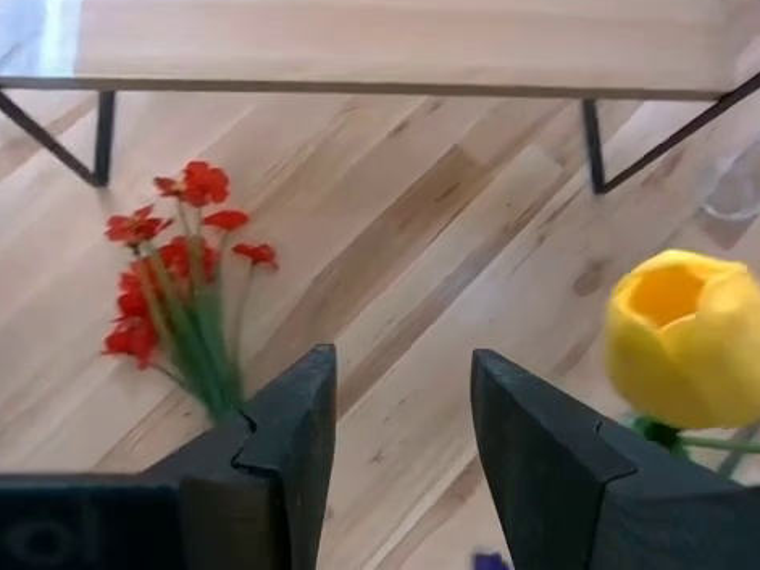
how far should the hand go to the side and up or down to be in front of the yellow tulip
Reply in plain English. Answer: Roughly 5.0 centimetres to the right and 1.3 centimetres up.
